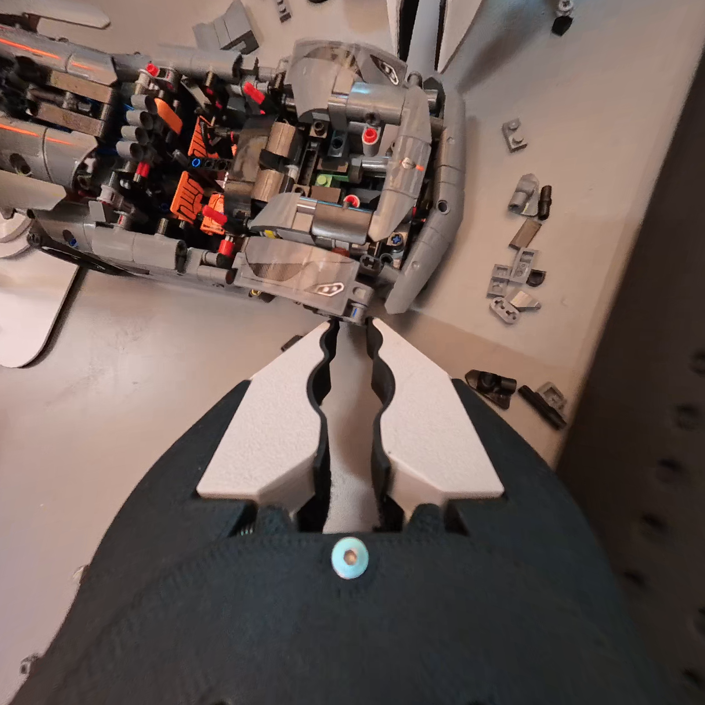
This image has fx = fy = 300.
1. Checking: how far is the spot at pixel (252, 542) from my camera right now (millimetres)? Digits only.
51
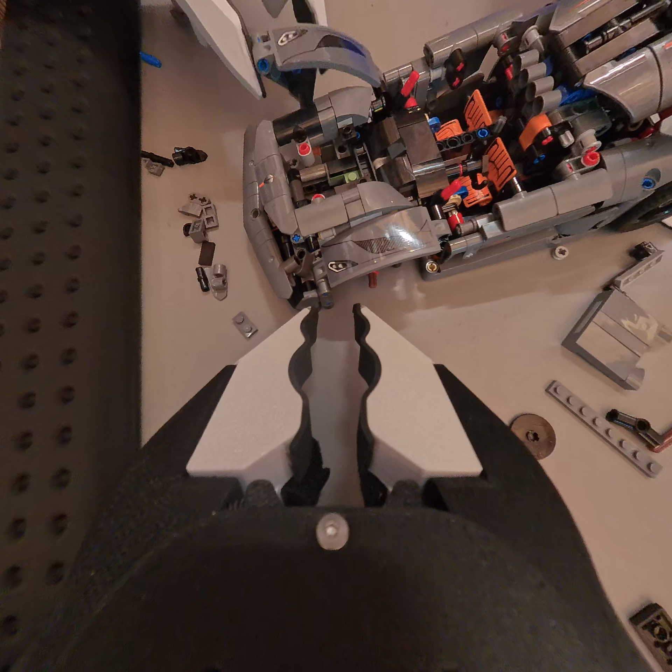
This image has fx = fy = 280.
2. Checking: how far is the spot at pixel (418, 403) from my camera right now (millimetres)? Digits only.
80
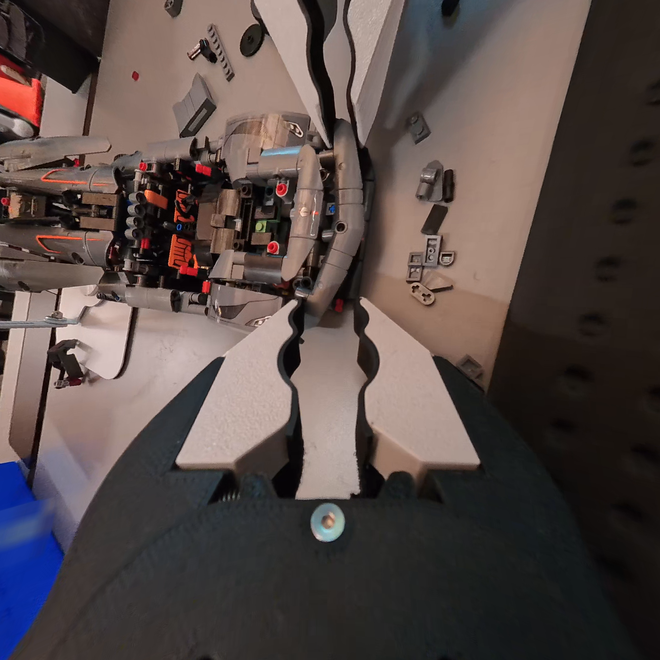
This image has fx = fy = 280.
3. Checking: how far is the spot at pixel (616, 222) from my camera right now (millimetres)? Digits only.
104
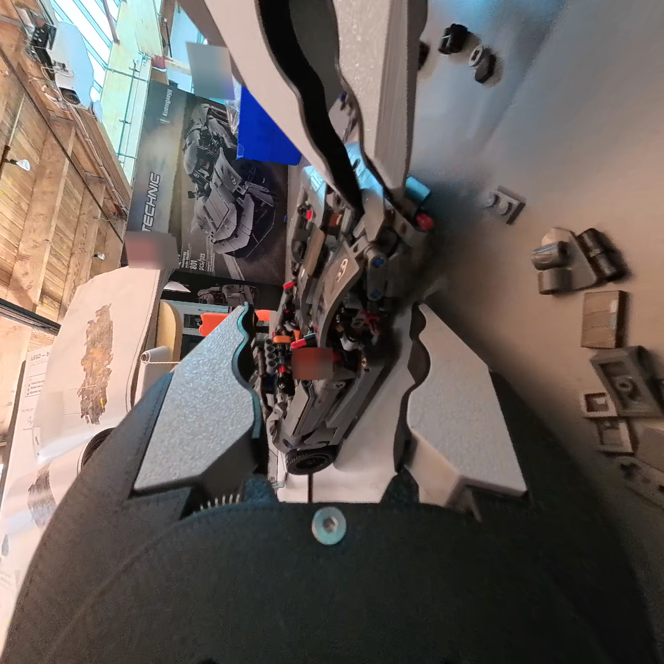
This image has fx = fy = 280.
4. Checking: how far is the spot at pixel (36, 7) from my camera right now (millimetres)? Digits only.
3083
